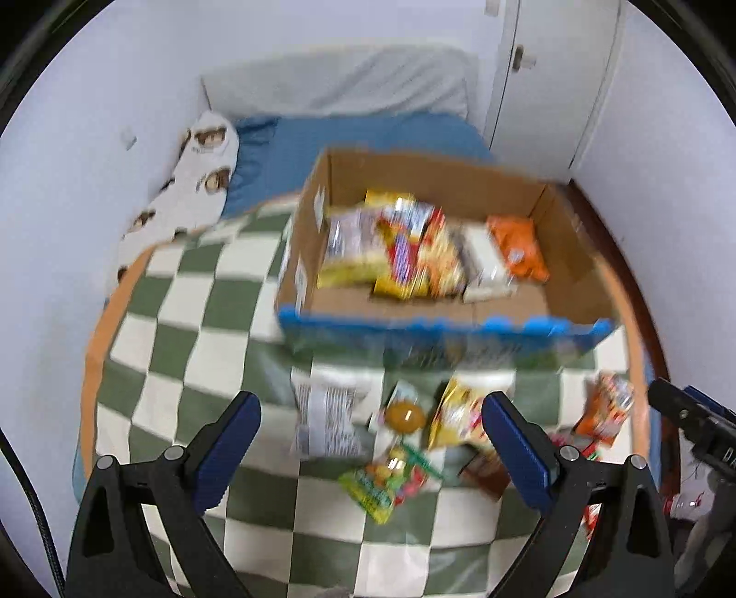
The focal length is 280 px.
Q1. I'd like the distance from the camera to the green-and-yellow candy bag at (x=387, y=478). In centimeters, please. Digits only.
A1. 25.7

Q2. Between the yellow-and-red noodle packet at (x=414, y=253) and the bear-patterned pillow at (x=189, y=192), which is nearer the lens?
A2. yellow-and-red noodle packet

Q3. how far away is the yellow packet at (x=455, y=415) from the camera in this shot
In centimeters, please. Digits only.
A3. 26.8

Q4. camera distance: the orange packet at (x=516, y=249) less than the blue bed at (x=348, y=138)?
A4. Yep

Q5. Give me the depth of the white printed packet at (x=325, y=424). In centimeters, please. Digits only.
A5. 25.8

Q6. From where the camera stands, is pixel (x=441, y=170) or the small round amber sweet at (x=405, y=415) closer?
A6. small round amber sweet at (x=405, y=415)

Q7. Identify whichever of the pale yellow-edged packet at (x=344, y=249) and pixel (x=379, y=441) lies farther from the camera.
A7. pale yellow-edged packet at (x=344, y=249)

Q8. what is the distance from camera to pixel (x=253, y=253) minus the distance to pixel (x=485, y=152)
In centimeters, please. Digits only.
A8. -76.0

